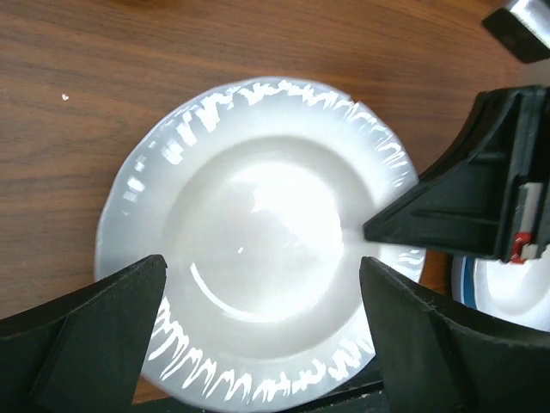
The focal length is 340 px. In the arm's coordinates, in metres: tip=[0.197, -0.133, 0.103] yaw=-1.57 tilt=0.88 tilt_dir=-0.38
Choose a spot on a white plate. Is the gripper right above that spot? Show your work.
White plate: pixel (253, 187)
Spot straight below the gripper: (219, 242)
Gap right in the image ≈ 0.021 m
Gap up in the image ≈ 0.036 m
Image right, in the arm's axes = (cos(yaw), sin(yaw)) = (cos(-1.57), sin(-1.57)) = (0.001, -1.000)
Image up, in the arm's axes = (-sin(yaw), cos(yaw)) = (1.000, 0.001)
Move = gap right * image right + gap up * image up = 0.021 * (0.001, -1.000) + 0.036 * (1.000, 0.001) = (0.036, -0.021) m
Goal = tip + move = (0.197, -0.133) + (0.036, -0.021) = (0.233, -0.154) m
Length of the move = sqrt(0.036^2 + (-0.021)^2) = 0.042 m
Lined up (within 0.02 m)? 0.042 >= 0.02, so no
